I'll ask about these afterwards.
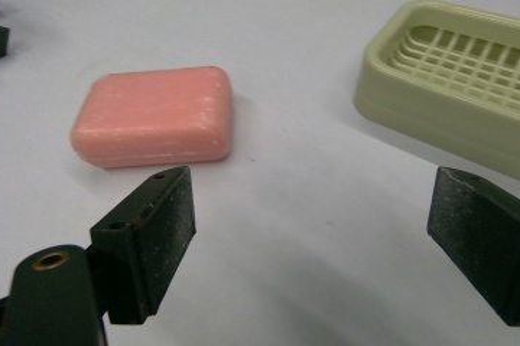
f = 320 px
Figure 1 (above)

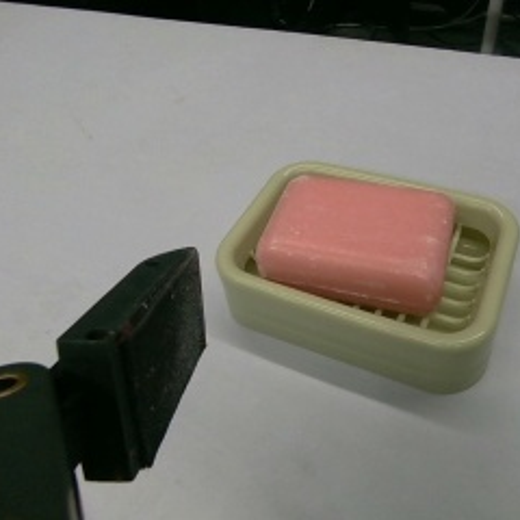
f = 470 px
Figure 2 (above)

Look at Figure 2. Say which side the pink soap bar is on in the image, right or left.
right
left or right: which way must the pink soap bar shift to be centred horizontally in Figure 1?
right
